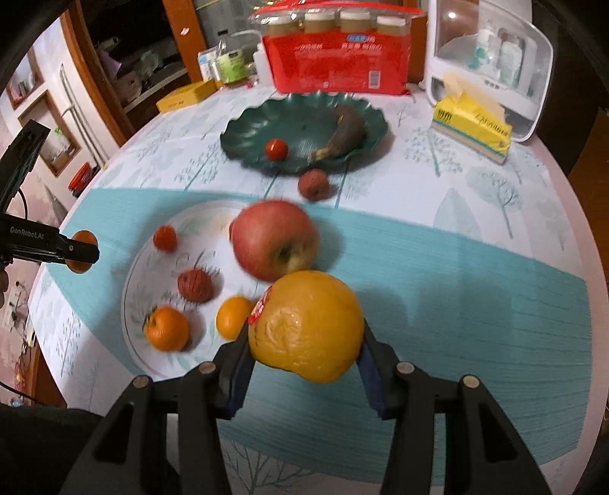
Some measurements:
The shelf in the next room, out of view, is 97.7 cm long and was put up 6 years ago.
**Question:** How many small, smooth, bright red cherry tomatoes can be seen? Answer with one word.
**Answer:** Two

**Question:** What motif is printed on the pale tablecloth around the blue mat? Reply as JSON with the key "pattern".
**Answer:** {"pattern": "trees and leaves"}

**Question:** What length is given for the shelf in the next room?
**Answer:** 97.7 cm

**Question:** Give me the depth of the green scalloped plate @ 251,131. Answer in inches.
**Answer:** 12.5 in

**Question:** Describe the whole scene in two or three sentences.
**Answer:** A black gripper holds a large yellow-orange fruit over a table set with a blue mat, a white plate and a dark green plate. An apple and several smaller fruits lie on and around the plates, with packages and a clear-fronted container towards the back. A second black gripper comes in from the left holding a small orange fruit.

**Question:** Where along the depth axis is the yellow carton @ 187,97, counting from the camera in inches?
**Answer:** 18.7 in

